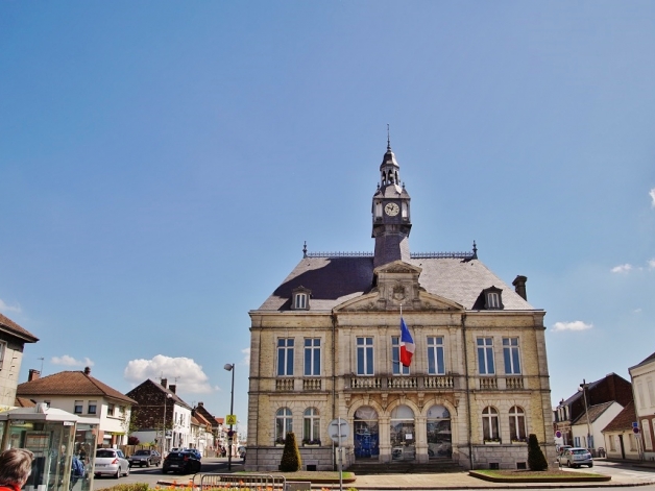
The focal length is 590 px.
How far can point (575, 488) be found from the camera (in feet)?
74.8

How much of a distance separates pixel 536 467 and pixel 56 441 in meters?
22.3

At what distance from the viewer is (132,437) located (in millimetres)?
65939

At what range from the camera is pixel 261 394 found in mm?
34489

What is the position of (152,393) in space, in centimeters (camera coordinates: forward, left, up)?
(7092, 2069, -1760)

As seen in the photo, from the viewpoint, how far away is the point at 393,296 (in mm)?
35789

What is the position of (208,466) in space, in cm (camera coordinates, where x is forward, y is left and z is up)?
(4473, 894, -1662)

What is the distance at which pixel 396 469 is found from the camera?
32259 mm

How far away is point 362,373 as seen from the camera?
114ft

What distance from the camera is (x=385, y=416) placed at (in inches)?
1330

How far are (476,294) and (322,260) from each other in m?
10.8

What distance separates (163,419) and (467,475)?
47.8 metres

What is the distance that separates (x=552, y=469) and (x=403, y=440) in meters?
8.07

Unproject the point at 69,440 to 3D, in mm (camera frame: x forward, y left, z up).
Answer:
(15918, 6831, -5176)

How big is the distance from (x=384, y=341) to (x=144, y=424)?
146 ft

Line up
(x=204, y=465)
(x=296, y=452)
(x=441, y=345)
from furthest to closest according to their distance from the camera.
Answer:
(x=204, y=465)
(x=441, y=345)
(x=296, y=452)

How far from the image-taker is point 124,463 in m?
33.2

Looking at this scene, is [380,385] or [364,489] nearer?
[364,489]

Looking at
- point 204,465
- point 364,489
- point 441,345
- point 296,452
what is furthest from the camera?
point 204,465

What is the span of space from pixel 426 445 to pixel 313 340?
884cm

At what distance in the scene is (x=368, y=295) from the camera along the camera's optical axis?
35622mm

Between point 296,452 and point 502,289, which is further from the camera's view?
point 502,289
